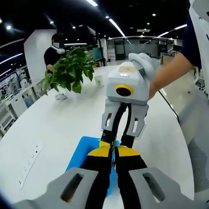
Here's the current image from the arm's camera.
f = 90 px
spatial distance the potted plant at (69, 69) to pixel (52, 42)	120.0 centimetres
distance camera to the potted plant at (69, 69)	45.8 centimetres
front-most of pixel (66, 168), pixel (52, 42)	Pixel (66, 168)
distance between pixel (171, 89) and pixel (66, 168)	289.7 centimetres
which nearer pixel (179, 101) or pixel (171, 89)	Pixel (179, 101)
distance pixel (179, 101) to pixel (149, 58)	221.7 centimetres
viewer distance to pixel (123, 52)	539.8 centimetres
